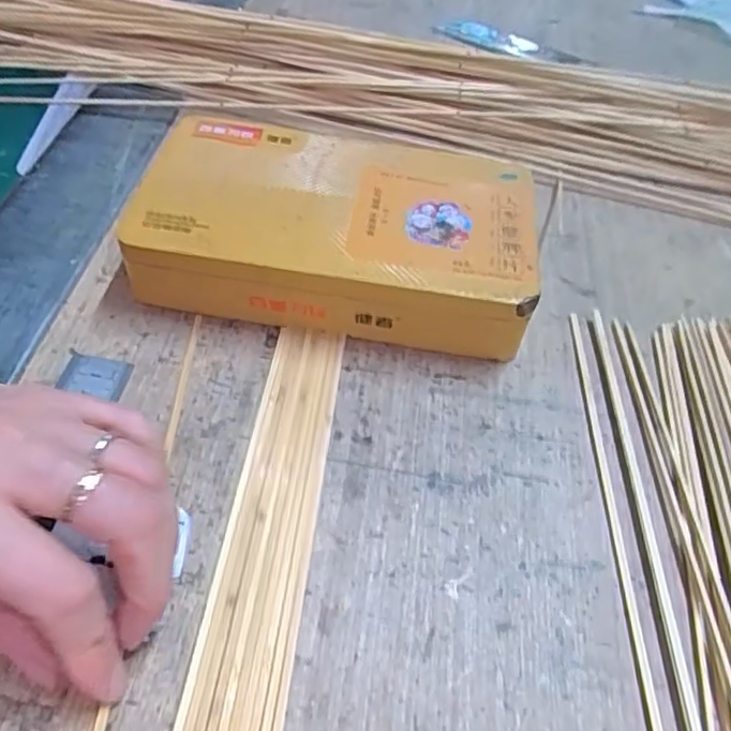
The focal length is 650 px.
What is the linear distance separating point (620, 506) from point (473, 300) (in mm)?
101

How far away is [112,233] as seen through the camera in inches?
12.95

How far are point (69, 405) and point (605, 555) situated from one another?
199mm

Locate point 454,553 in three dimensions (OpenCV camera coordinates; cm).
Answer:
(3.3, 6.9, 23.9)

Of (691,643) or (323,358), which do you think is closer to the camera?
(691,643)

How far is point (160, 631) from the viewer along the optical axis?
21.5 cm

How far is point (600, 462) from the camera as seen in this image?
0.878ft

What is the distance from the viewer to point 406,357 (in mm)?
296

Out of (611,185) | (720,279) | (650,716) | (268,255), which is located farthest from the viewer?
(611,185)

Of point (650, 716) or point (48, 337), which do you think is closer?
point (650, 716)

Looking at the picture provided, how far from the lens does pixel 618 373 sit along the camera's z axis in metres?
0.299

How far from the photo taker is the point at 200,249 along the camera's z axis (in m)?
0.276

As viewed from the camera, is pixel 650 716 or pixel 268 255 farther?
pixel 268 255

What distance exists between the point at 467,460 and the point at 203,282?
0.451ft

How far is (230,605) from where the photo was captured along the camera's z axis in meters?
0.220

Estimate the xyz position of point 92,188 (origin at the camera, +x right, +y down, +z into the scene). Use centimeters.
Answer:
(-14.7, -9.6, 35.0)

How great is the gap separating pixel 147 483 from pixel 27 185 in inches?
9.03

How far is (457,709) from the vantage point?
0.207 metres

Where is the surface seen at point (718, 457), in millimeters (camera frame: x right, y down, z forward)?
(145, 38, 266)

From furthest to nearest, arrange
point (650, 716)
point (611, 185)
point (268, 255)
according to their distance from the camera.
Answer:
point (611, 185) > point (268, 255) > point (650, 716)

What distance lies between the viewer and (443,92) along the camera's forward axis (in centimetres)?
40.7

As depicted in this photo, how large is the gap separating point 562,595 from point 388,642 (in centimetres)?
6.5

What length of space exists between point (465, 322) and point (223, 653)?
6.29 inches
